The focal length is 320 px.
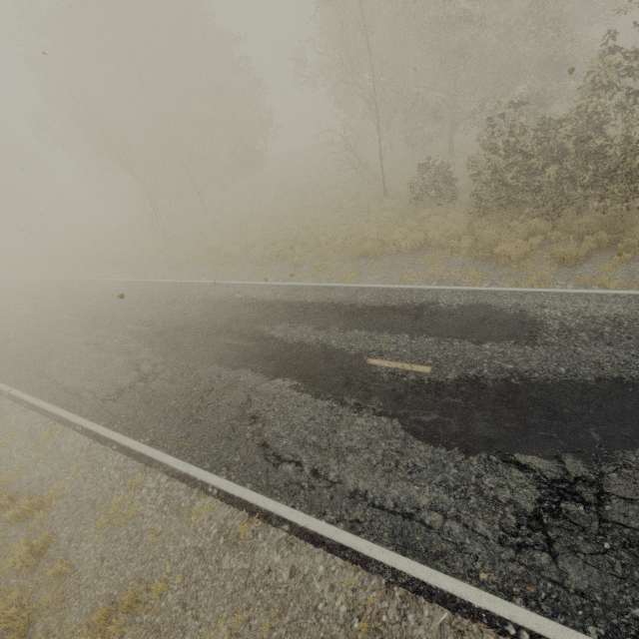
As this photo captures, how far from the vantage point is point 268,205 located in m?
23.6

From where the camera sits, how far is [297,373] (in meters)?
7.93

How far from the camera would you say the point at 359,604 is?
14.2 feet

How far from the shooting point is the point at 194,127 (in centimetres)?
2519

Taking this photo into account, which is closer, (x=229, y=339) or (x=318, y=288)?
(x=229, y=339)

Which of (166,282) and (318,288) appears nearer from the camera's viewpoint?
(318,288)

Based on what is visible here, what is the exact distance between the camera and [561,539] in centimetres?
421

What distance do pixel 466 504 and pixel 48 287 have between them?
2468 centimetres

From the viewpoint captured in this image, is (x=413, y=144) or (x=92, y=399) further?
(x=413, y=144)

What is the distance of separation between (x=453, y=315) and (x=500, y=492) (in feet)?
15.0

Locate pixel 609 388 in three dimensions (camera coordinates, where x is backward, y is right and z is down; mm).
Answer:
(-5660, 5138, 1229)

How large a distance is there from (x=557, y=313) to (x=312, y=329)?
6.12 meters

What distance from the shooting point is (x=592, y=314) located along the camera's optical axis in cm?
728

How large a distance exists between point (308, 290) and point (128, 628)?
9153mm

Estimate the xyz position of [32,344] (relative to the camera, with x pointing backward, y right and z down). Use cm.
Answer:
(-1323, -1189, 105)

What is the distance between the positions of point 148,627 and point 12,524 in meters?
4.41

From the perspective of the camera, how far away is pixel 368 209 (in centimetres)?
1788

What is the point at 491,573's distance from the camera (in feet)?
13.6

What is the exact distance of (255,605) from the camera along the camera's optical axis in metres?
4.61

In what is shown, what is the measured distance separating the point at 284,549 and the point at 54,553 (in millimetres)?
4528

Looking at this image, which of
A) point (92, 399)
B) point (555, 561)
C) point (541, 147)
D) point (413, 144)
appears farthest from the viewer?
point (413, 144)

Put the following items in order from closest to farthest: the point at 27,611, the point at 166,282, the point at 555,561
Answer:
the point at 555,561 → the point at 27,611 → the point at 166,282

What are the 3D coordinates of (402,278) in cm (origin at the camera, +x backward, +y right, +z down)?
(-1099, 287, -143)
